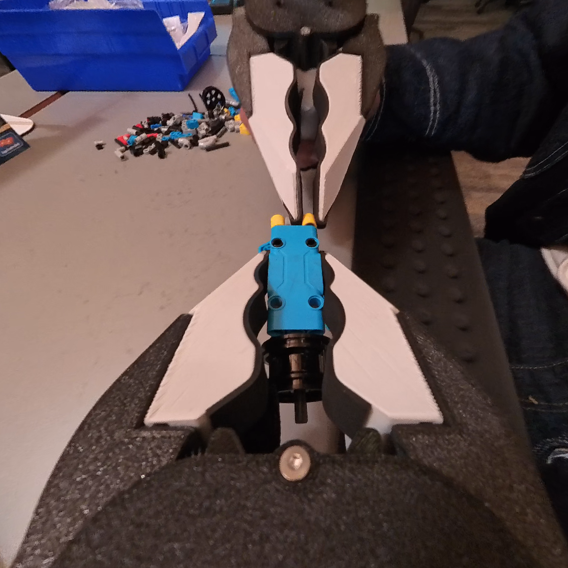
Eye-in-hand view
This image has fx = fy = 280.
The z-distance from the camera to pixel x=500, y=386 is 15 cm.
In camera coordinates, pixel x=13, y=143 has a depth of 37 cm.
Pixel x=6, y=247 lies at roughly 28 cm from the camera.
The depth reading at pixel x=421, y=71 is 25 cm.
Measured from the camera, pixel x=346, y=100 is 15 cm away.
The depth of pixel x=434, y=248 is 22 cm.
